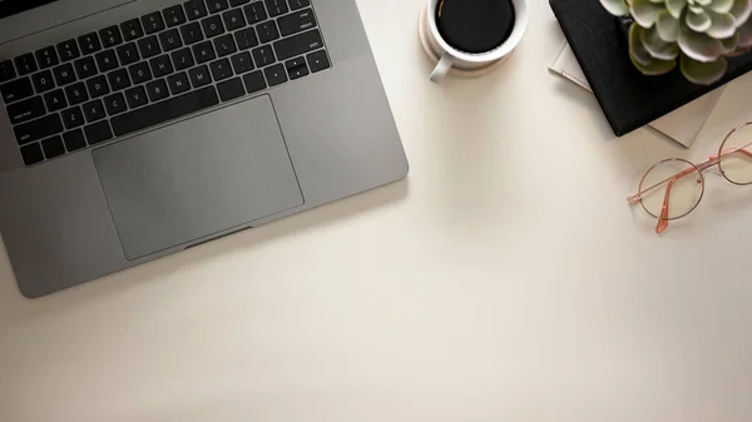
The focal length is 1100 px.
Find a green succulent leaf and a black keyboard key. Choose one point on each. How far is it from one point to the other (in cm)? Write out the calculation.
Green succulent leaf: at (646, 56), depth ≈ 89.4 cm
Black keyboard key: at (164, 110), depth ≈ 93.6 cm
Gap in the image plane ≈ 40.0 cm
Depth gap = 93.6 - 89.4 = 4.2 cm
Total distance = √(gap in the image plane² + depth gap²) = √(40.0² + 4.2²) = 40.2 cm
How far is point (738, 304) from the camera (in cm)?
96.3
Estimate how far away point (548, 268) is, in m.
0.96
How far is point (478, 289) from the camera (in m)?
0.96
